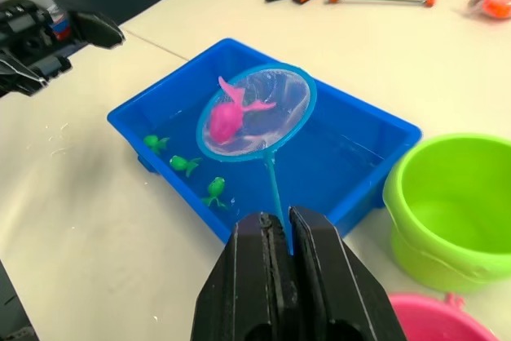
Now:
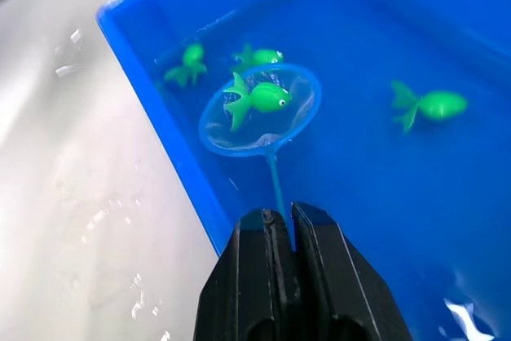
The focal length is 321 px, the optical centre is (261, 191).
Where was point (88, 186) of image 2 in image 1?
[100, 228]
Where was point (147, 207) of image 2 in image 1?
[148, 233]
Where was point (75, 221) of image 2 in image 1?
[95, 251]
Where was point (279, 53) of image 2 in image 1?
hidden
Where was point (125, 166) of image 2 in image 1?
[127, 211]
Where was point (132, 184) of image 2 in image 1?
[134, 222]
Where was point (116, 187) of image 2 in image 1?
[122, 225]
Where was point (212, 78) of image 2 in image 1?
[181, 152]
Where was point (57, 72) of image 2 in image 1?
[54, 157]
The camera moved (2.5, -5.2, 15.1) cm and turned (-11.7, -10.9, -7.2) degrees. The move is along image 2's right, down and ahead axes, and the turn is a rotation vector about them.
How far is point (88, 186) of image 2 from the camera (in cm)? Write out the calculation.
Match in image 1: (100, 228)
Lens distortion: small
Without the rotation = (100, 228) rotated by (11.7, 10.9, 7.2) degrees = (171, 146)
Shift in x = 171 - 88 = 83 px
Pixels from centre = 171 - 261 = -90 px
Depth = (focal length * move right - pixels from centre * move ahead) / shift = (321 * 2.5 - (-90) * 15.1) / 83 = (802.5 - (-1359)) / 83 = 2161.5 / 83 = 26.0 cm
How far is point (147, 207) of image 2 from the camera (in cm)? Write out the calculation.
Match in image 1: (148, 233)
Lens distortion: small
Without the rotation = (148, 233) rotated by (11.7, 10.9, 7.2) degrees = (213, 157)
Shift in x = 213 - 147 = 66 px
Pixels from centre = 213 - 261 = -48 px
Depth = (focal length * move right - pixels from centre * move ahead) / shift = (321 * 2.5 - (-48) * 15.1) / 66 = (802.5 - (-724.8)) / 66 = 1527.3 / 66 = 23.1 cm
